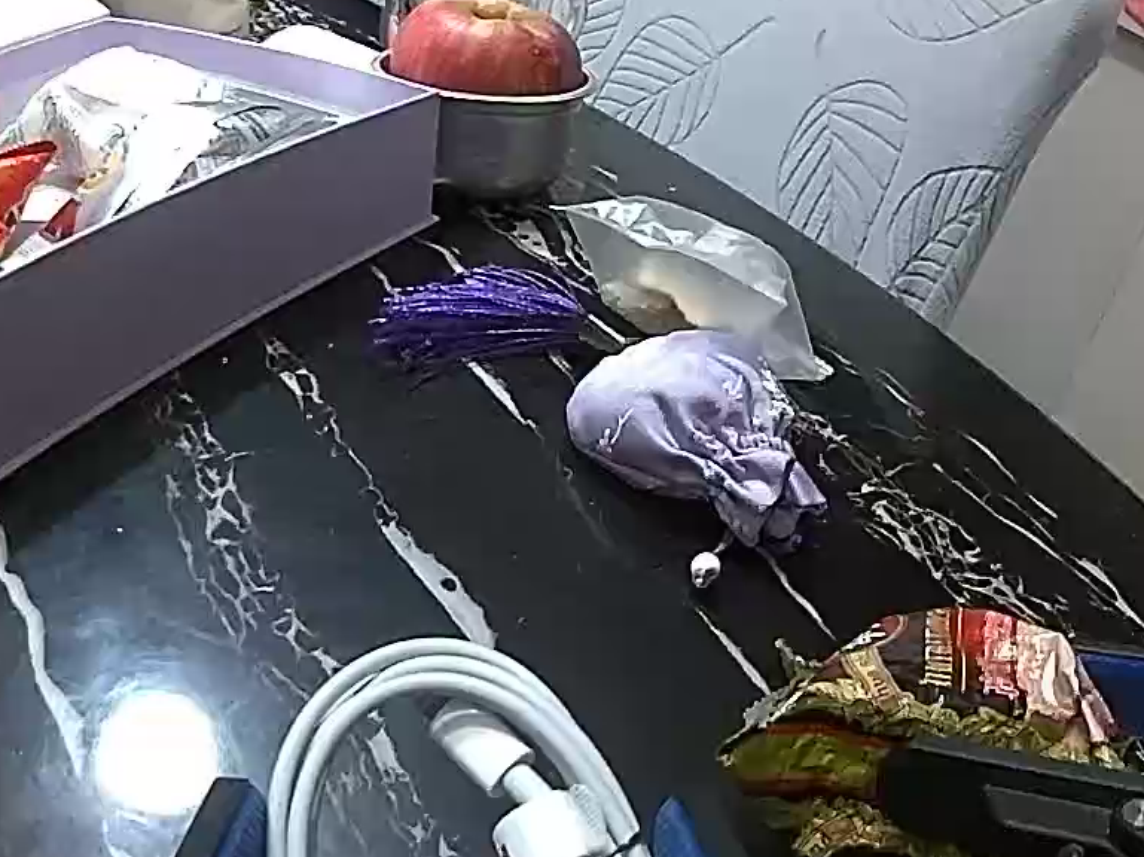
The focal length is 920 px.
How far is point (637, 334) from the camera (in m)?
0.311
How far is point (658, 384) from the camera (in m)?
0.238
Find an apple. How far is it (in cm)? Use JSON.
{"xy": [469, 45], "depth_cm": 31.5}
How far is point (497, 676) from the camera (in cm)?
12.5
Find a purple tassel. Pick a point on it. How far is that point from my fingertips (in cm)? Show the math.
Where the fingertips would meet: at (450, 803), depth ≈ 13.1 cm
Purple tassel: at (485, 313), depth ≈ 29.2 cm
Ahead = object depth - fingertip depth = 29.2 - 13.1 = 16.1 cm
Right of the fingertips ≈ 1.1 cm
Down from the fingertips ≈ -11.8 cm
Distance = √(ahead² + right² + down²) = √(16.1² + 1.1² + (-11.8)²) = 20.0 cm
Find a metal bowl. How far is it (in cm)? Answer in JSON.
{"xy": [502, 145], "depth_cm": 34.0}
